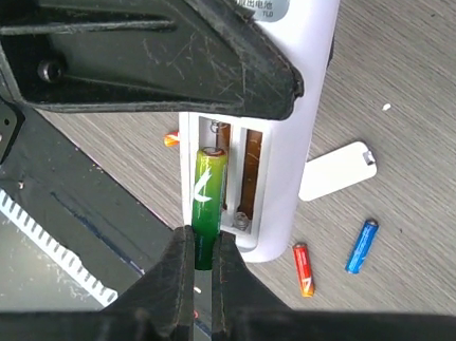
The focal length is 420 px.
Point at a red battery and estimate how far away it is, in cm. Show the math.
Position in the image: (302, 260)
Edges: (299, 243), (309, 296)
Span in pixels = sqrt((309 - 299)**2 + (296 - 243)**2) = 54 px
True span ~ 4.4 cm
Distance from the camera = focal length * true span / span in pixels = 420 * 4.4 / 54 = 34.2 cm
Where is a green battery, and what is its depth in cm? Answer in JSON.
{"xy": [213, 159], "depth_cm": 12.8}
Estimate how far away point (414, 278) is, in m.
0.304
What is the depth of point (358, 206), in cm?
30.4
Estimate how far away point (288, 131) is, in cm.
12.0
